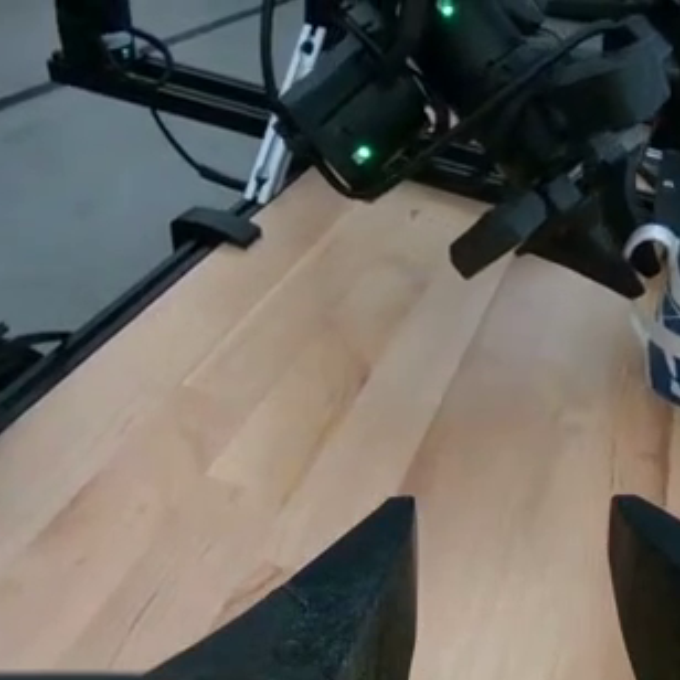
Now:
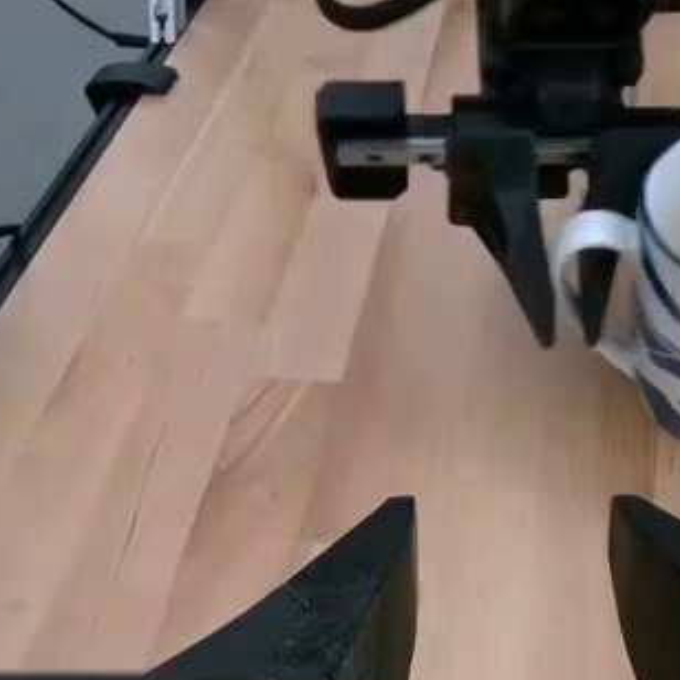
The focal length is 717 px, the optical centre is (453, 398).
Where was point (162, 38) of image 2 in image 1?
[255, 197]
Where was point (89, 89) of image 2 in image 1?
[174, 224]
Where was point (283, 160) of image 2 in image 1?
[341, 342]
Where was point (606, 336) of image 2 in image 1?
hidden
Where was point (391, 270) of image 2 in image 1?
[422, 482]
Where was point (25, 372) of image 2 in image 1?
[30, 488]
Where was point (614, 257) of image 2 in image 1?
moved
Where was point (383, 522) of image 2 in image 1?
on the gripper
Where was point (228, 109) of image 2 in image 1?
[300, 279]
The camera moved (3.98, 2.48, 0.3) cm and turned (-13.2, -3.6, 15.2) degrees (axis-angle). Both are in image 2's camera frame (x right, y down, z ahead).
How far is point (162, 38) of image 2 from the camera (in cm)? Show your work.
Match in image 1: (255, 197)
Lens distortion: small
With the camera's turn undone = (255, 197) rotated by (13.2, 3.6, -15.2) degrees = (216, 71)
Disparity in x = 216 − 162 = 54 px
Pixels from centre = 216 − 453 = -237 px
Depth = (focal length × move right − pixels from centre × move ahead) / disparity = (717 × 3.98 − (-237) × 0.3) / 54 = (2853.66 − (-71.1)) / 54 = 2924.76 / 54 = 54.2 cm
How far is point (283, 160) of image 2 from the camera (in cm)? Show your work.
Match in image 1: (341, 342)
Lens distortion: small
With the camera's turn undone = (341, 342) rotated by (13.2, 3.6, -15.2) degrees = (349, 200)
Disparity in x = 349 − 283 = 66 px
Pixels from centre = 349 − 453 = -104 px
Depth = (focal length × move right − pixels from centre × move ahead) / disparity = (717 × 3.98 − (-104) × 0.3) / 66 = (2853.66 − (-31.2)) / 66 = 2884.86 / 66 = 43.7 cm
